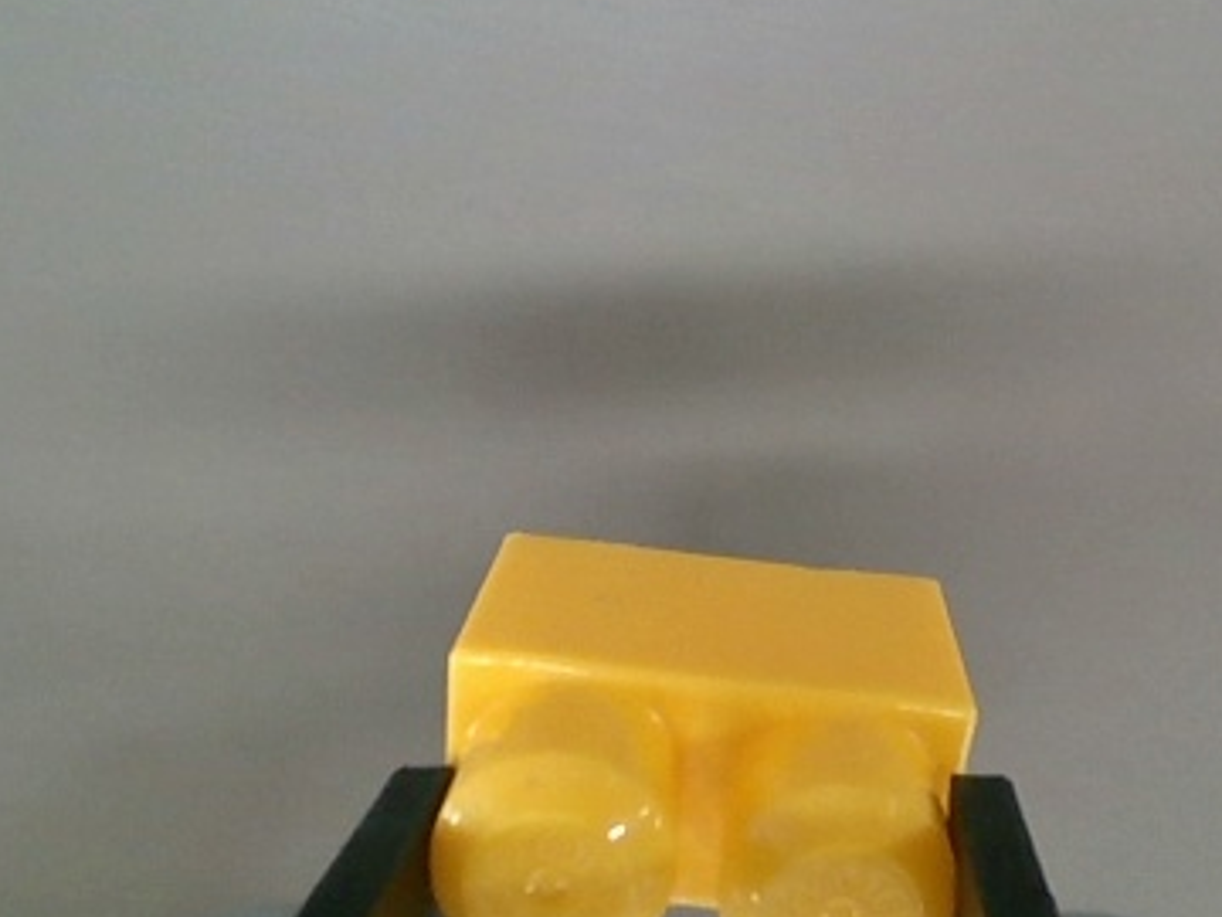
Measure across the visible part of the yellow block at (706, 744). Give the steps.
True span ~ 4.6 cm
Edge pixels: (689, 901), (727, 557)
Span in the image = sqrt((727 - 689)**2 + (901 - 557)**2) = 346 px
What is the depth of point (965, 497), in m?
0.34
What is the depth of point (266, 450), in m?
0.32
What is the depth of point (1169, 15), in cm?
32.3
